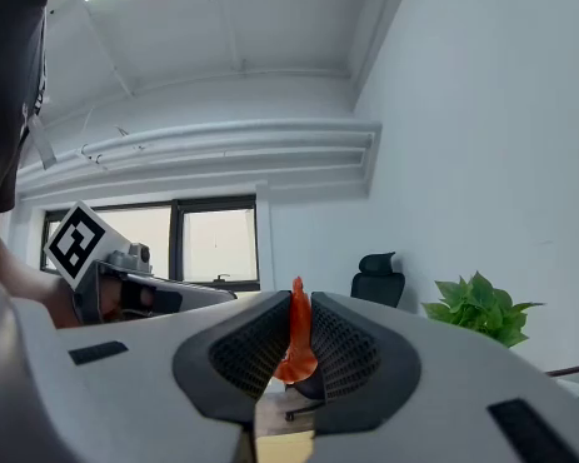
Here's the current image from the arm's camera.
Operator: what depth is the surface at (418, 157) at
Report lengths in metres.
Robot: 0.919 metres
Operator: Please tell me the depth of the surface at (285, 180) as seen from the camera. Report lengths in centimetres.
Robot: 173.3 centimetres
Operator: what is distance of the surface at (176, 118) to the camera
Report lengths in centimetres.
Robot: 163.2 centimetres
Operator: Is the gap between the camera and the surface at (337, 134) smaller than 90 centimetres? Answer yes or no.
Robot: No
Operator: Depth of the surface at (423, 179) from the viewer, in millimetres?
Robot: 920 millimetres
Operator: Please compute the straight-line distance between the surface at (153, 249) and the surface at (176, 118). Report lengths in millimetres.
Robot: 1441 millimetres
